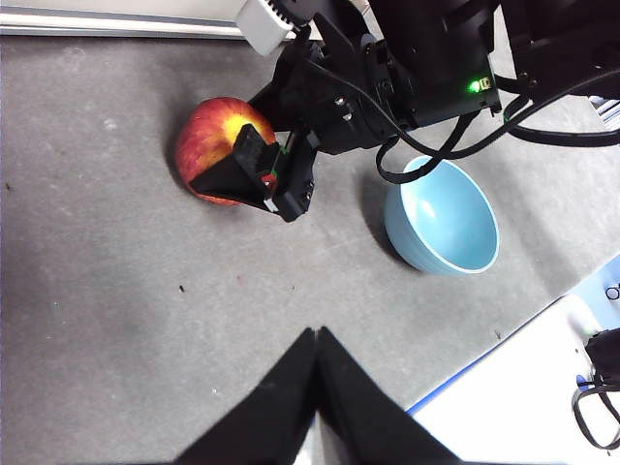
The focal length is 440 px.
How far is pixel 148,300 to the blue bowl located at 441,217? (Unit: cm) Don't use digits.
thirty-one centimetres
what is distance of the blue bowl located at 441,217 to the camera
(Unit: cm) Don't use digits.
forty-seven centimetres
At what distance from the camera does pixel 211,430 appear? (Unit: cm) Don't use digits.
eight centimetres
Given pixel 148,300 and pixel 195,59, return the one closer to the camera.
pixel 148,300
